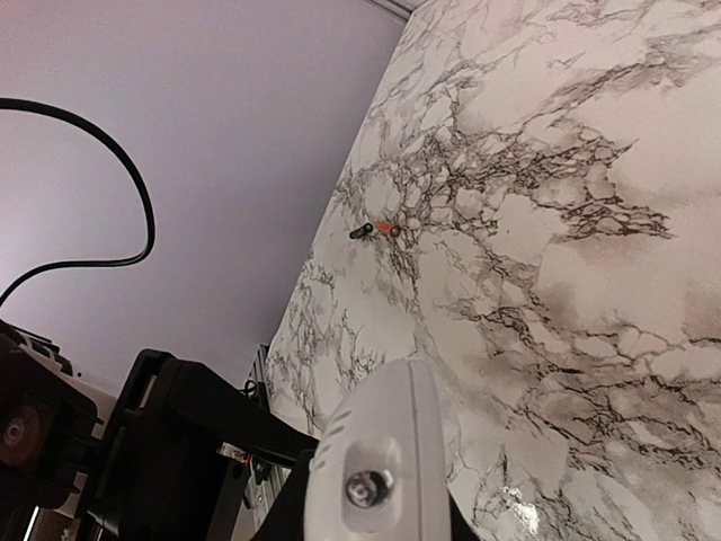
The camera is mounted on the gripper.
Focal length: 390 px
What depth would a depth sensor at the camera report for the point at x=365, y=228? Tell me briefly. The point at x=365, y=228 appears at a camera distance of 0.434 m.
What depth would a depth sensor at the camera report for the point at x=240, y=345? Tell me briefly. The point at x=240, y=345 appears at a camera distance of 0.751 m.
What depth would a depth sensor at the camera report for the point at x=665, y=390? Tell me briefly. The point at x=665, y=390 appears at a camera distance of 0.112 m.
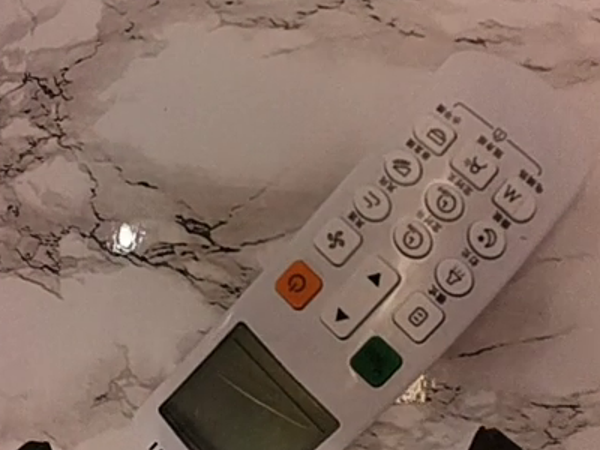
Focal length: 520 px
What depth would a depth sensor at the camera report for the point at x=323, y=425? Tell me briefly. The point at x=323, y=425 appears at a camera distance of 0.119 m.
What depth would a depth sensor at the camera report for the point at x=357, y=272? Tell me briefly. The point at x=357, y=272 appears at a camera distance of 0.120 m.
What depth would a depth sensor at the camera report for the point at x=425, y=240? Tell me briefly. The point at x=425, y=240 appears at a camera distance of 0.116 m.
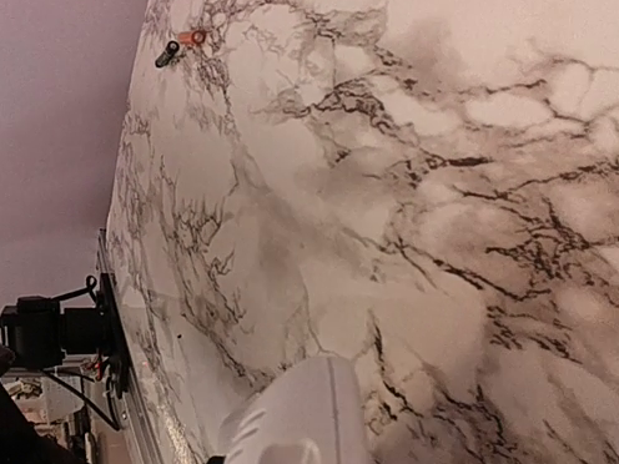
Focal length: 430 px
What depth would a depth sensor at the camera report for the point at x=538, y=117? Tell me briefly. The point at x=538, y=117 appears at a camera distance of 0.088 m.
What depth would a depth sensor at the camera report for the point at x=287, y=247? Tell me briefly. The point at x=287, y=247 appears at a camera distance of 0.173 m.
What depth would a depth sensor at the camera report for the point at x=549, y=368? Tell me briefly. The point at x=549, y=368 appears at a camera distance of 0.082 m.
